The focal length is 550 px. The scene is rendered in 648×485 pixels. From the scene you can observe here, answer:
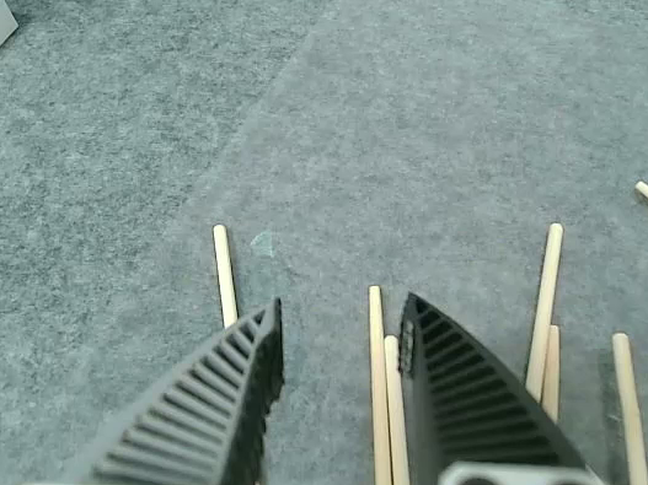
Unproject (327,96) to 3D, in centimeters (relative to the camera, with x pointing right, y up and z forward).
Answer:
(0.2, 7.8, 29.5)

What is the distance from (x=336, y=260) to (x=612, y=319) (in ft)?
0.384

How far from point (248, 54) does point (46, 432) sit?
214mm

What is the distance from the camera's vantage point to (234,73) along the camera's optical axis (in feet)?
1.001

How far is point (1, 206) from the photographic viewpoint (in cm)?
26.3

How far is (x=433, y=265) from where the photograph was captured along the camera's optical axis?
0.799 ft

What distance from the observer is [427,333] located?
118 mm

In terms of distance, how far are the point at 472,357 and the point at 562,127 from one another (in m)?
0.212

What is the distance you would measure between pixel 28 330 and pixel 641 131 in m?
0.300

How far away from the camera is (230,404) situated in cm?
9.5

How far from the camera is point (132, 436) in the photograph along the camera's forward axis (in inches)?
3.45

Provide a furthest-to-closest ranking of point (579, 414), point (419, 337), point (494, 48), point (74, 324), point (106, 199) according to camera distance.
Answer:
point (494, 48), point (106, 199), point (74, 324), point (579, 414), point (419, 337)

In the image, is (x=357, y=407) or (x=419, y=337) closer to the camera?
(x=419, y=337)

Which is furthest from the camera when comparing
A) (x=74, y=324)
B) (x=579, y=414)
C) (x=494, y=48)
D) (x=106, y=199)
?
(x=494, y=48)

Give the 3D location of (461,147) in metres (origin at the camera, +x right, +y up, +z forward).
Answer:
(0.069, 0.047, 0.276)

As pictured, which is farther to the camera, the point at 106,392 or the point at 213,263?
the point at 213,263

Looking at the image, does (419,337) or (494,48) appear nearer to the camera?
(419,337)

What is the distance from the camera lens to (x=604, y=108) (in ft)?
0.941

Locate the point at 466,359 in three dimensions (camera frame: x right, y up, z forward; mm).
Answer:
(28, -23, 109)

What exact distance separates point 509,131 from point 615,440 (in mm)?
149

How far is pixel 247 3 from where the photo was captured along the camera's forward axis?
0.335 metres

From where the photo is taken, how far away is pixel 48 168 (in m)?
0.273

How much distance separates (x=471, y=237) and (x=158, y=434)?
7.46 inches
